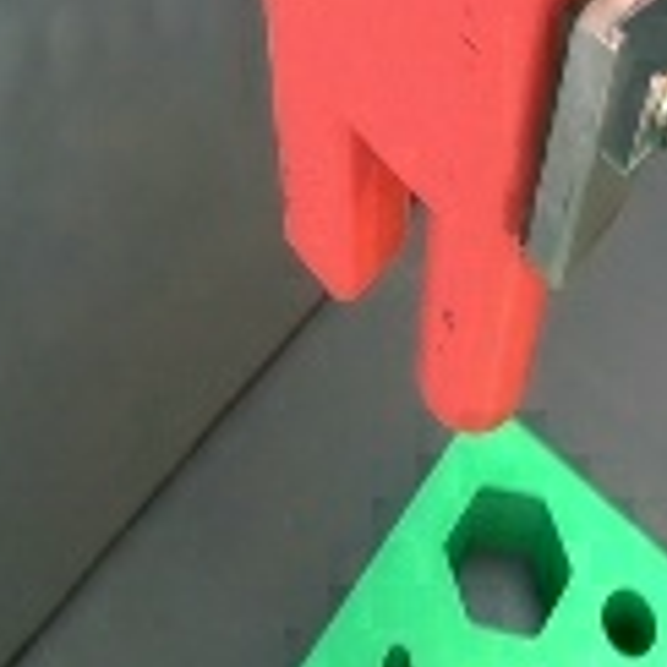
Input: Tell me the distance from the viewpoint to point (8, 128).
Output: 39.5 centimetres.
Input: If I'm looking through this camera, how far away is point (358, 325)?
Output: 48.5 centimetres.
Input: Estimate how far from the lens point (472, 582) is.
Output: 41.4 centimetres.
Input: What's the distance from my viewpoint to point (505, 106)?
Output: 12.5 centimetres.
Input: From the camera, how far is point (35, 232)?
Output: 40.4 centimetres.
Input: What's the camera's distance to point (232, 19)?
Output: 44.9 centimetres.
